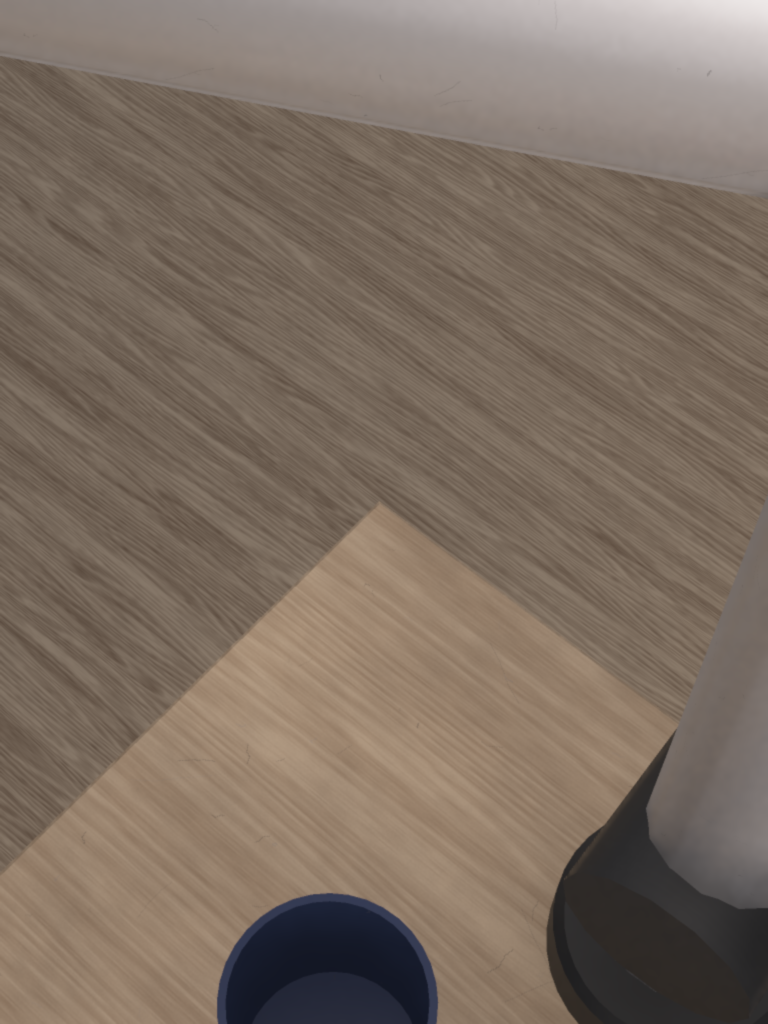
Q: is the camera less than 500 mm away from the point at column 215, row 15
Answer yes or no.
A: Yes.
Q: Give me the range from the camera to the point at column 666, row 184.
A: 2077 mm.
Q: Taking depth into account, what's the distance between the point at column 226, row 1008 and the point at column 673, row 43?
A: 402 mm.
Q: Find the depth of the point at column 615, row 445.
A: 1863 mm.
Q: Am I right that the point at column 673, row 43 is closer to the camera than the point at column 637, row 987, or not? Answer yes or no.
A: Yes.
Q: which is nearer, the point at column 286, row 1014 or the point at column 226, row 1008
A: The point at column 226, row 1008.
